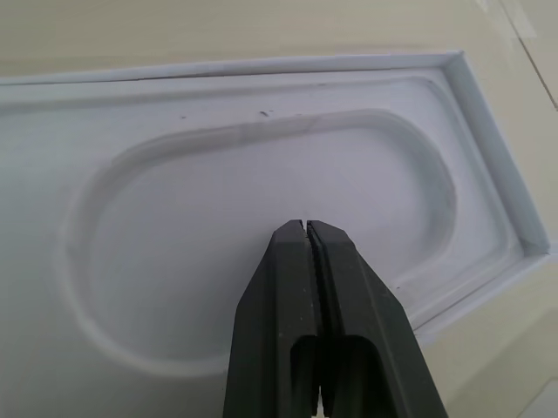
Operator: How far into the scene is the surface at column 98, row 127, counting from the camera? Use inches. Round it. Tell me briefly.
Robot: Close to 3 in.
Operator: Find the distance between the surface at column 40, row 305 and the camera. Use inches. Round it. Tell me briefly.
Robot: About 3 in from the camera.
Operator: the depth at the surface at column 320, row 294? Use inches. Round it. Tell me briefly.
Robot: Somewhere near 3 in.
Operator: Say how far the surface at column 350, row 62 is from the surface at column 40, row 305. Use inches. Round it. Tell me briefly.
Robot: The distance is about 5 in.
